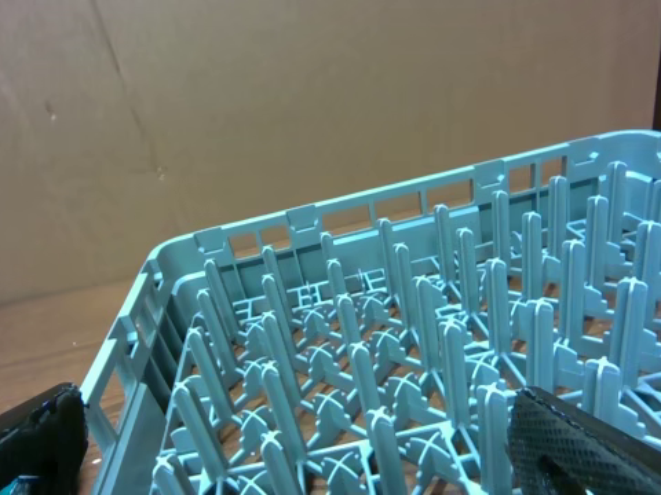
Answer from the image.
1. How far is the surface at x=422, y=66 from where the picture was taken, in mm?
550 millimeters
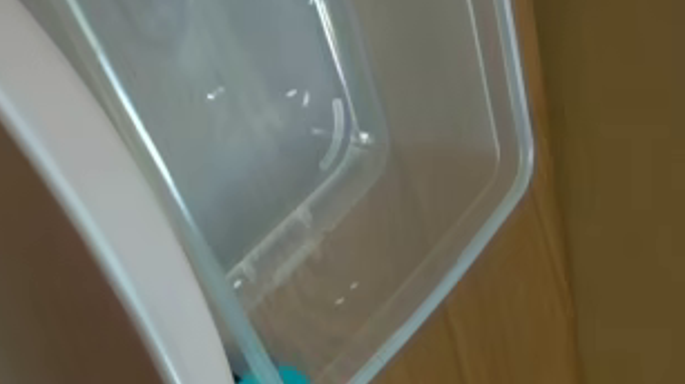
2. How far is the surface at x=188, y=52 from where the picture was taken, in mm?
326 millimeters
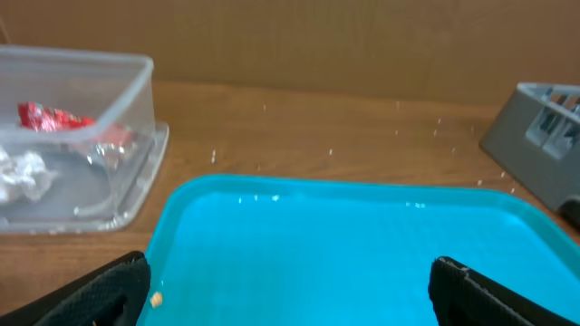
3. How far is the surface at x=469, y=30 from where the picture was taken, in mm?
547 millimeters
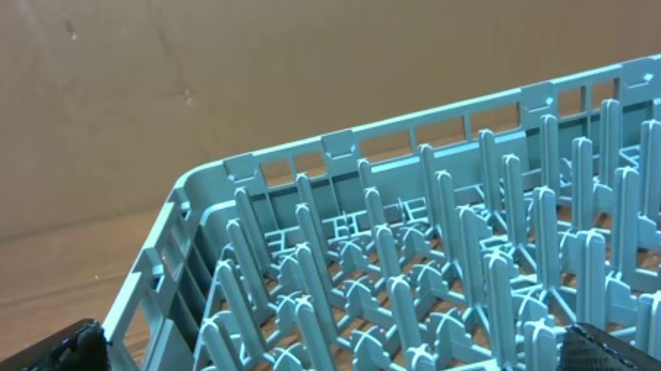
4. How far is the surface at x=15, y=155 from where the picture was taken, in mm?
607 millimeters
